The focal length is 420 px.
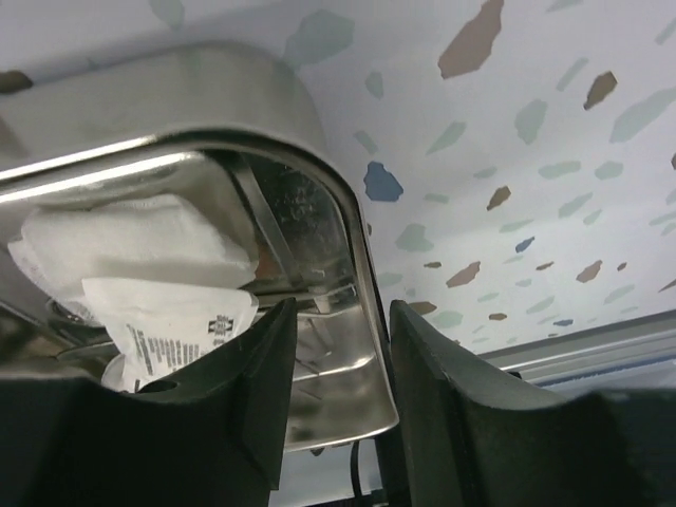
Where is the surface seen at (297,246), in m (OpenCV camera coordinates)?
(-0.020, -0.005, 0.166)

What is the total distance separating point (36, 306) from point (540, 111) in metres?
0.21

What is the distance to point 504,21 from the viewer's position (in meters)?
0.11

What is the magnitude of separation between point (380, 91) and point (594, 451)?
4.27 inches

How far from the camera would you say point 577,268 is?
0.718 feet

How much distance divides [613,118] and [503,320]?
14.6 centimetres

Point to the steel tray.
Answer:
[212,86]

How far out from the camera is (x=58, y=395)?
0.03m

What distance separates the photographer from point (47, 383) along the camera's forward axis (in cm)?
3.4

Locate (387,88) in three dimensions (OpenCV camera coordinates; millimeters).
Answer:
(12, -49, 119)

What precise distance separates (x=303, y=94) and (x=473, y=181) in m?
0.07

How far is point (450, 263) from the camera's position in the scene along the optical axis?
0.20 meters

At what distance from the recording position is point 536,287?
9.05 inches

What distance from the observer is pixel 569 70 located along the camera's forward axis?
123 millimetres

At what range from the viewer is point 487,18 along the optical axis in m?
0.11

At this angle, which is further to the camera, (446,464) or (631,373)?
(631,373)

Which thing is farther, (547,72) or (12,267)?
(12,267)

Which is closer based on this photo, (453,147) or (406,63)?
(406,63)
